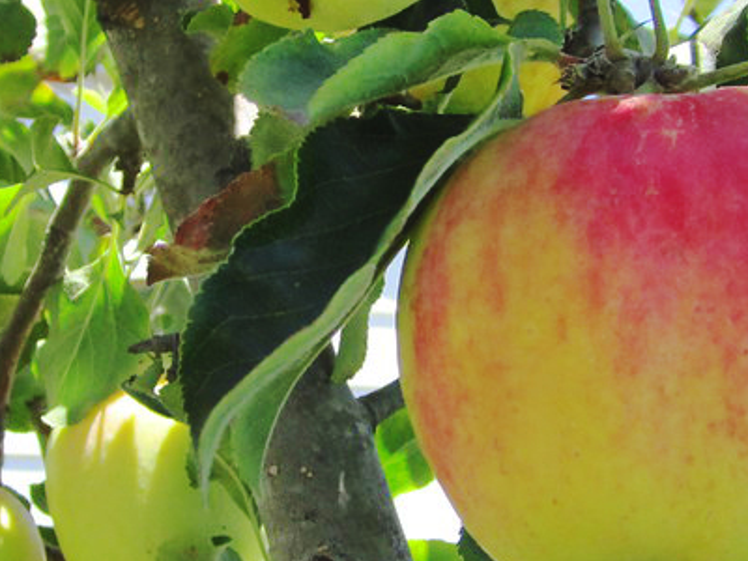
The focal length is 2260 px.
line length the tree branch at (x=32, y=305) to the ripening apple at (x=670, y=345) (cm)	29.2
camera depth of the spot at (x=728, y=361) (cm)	33.3
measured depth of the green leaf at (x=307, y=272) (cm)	32.8
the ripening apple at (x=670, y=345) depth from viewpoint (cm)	33.3
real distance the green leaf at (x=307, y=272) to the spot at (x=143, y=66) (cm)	18.1
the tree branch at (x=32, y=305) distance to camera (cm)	59.6
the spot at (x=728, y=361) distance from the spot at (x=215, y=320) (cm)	7.6
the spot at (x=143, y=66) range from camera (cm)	49.9
